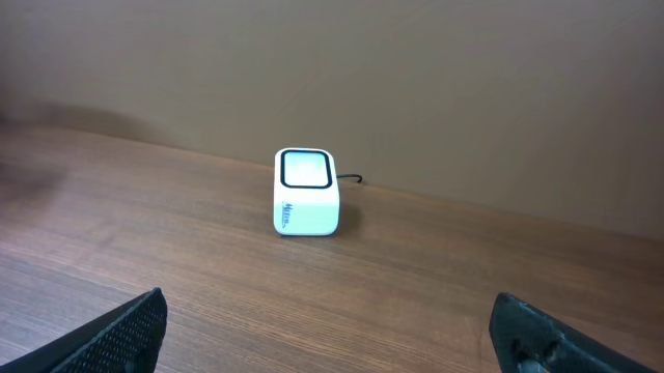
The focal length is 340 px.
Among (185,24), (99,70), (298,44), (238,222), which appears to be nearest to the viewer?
(238,222)

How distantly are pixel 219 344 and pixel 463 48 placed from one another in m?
0.51

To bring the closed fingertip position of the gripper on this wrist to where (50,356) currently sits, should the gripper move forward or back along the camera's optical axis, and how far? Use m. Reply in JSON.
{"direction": "back", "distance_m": 0.036}

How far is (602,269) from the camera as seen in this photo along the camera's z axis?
0.46 meters

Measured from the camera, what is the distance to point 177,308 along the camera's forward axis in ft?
1.10

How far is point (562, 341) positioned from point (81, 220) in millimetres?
550

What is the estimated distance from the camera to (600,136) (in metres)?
0.51

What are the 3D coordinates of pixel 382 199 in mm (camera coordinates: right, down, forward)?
(95, 24, 595)

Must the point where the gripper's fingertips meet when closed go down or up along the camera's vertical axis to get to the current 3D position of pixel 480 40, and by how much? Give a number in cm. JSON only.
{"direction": "up", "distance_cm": 25.2}

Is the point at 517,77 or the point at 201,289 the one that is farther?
the point at 517,77

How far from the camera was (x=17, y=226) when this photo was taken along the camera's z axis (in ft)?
1.42

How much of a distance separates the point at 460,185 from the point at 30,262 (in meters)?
0.62

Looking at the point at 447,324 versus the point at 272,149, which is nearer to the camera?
the point at 447,324

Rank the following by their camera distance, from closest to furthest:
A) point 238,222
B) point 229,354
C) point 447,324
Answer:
point 229,354 < point 447,324 < point 238,222

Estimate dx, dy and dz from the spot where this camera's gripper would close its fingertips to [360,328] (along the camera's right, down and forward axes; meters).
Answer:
(0.032, 0.107, 0.237)

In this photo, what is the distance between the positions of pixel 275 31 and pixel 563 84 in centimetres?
46.4

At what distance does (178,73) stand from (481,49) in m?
0.55

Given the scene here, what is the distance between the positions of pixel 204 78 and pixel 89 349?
667 mm

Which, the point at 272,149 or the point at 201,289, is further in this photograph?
the point at 272,149

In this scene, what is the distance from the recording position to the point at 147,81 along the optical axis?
69.4 centimetres

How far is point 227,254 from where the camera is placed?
0.42m

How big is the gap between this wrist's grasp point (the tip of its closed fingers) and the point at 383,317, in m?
0.28

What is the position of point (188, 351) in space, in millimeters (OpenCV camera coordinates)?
(-122, 145, 291)

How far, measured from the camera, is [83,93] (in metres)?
0.75

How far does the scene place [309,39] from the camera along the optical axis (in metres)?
0.57

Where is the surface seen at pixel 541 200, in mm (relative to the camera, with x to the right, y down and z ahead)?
(365, 26, 574)

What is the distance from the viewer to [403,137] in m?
0.59
